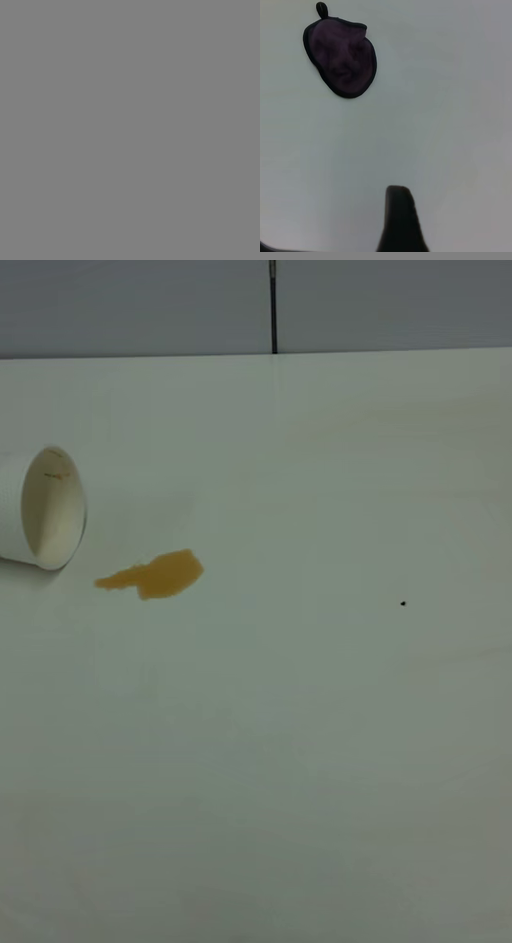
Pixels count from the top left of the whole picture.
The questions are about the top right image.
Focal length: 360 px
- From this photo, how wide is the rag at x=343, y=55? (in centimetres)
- roughly 14.5 centimetres
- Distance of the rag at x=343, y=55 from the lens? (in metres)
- It's roughly 0.584 metres from the lens.
